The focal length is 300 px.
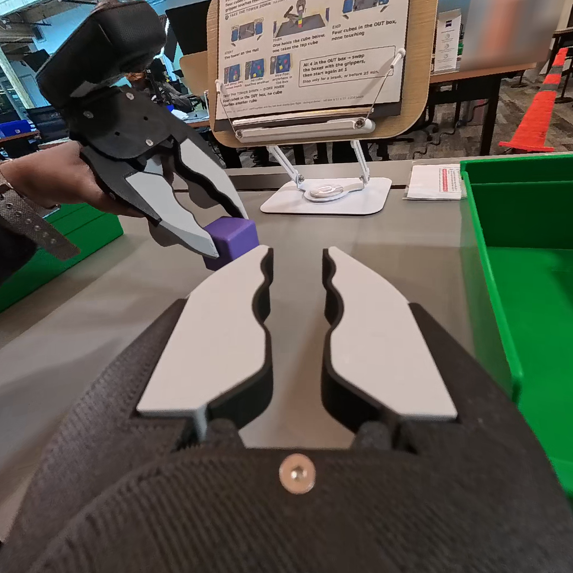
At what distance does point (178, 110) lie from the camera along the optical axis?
222.3 cm

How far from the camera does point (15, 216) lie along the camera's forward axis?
0.262 m

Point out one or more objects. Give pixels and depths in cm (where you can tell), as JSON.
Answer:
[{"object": "purple cube", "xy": [238, 238], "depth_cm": 26.8}, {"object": "green bin", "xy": [491, 257]}, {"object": "paper sheet", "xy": [433, 181], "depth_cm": 52.8}]

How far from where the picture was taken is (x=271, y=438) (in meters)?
0.222

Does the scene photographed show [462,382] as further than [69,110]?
No

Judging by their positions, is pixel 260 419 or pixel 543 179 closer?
pixel 260 419

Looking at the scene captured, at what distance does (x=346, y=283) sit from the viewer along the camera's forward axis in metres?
0.104

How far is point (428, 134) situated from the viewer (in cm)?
325.8

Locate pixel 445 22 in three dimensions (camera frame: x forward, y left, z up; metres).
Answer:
(1.347, -0.781, 1.293)

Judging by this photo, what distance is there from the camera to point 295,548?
45 mm

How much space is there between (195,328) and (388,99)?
1.312ft

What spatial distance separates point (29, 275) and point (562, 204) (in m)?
0.677

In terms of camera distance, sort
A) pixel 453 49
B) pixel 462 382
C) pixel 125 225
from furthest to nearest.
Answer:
pixel 453 49 > pixel 125 225 > pixel 462 382

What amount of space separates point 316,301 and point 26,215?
27.7 cm

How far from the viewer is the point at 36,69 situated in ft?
7.219

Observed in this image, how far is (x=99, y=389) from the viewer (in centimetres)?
7.1

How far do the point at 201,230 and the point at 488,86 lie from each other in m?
1.810

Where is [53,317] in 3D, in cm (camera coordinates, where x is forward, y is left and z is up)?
(39.5, 29.3, -3.7)
